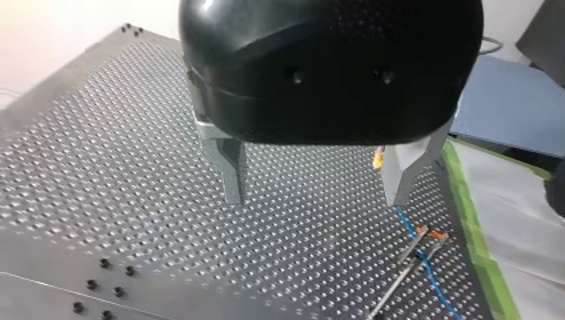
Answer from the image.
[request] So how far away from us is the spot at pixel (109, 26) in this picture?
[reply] around 151.0cm
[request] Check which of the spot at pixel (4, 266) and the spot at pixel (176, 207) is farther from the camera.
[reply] the spot at pixel (176, 207)
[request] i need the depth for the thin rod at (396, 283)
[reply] around 48.7cm
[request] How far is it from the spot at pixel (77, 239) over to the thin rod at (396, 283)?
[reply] around 38.5cm
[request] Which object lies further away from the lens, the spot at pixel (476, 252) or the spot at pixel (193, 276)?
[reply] the spot at pixel (476, 252)
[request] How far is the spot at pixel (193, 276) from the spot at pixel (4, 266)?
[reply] around 20.0cm
